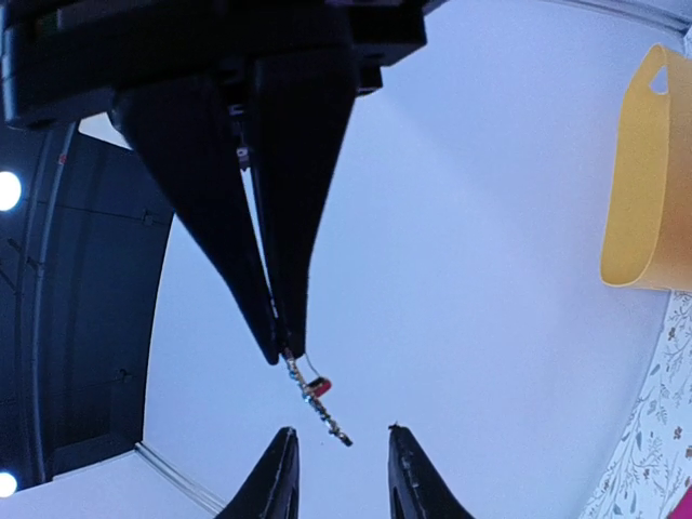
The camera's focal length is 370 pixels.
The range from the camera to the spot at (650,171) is 16.6 inches.
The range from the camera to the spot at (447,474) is 20.3 inches.
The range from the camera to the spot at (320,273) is 24.9 inches.
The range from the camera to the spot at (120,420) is 102.0 inches.
